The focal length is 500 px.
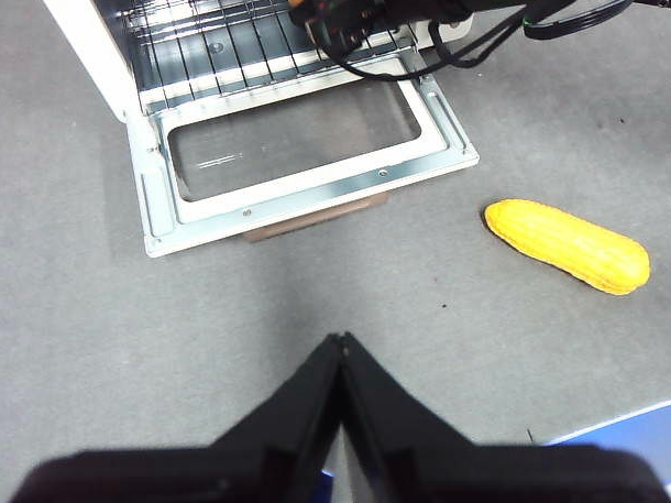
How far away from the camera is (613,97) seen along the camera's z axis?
513mm

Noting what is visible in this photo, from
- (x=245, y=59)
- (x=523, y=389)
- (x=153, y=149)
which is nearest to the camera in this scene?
(x=523, y=389)

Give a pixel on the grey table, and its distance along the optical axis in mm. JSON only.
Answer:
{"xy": [111, 347], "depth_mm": 425}

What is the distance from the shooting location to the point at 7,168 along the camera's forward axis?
503 mm

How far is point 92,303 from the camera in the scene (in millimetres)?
442

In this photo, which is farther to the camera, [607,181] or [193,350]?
[607,181]

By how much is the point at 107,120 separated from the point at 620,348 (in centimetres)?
53.1

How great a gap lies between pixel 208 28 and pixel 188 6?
0.038m

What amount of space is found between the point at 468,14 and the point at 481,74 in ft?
0.621

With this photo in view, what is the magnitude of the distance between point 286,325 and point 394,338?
9.2cm

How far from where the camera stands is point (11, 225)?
477mm

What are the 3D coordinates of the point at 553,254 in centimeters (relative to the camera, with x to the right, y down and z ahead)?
(18.2, 0.3, 41.5)

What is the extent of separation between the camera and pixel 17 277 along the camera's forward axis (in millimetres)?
454

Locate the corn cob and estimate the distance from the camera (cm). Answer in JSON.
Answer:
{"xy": [569, 247], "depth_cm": 40.6}

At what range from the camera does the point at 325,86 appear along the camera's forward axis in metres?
0.483

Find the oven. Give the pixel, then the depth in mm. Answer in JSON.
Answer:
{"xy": [89, 39], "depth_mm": 402}

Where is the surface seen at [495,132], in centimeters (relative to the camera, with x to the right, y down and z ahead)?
(16.1, -11.9, 50.1)

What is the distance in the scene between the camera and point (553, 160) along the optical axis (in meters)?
0.485

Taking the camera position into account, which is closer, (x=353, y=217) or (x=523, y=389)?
(x=523, y=389)

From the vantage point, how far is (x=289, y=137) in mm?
509
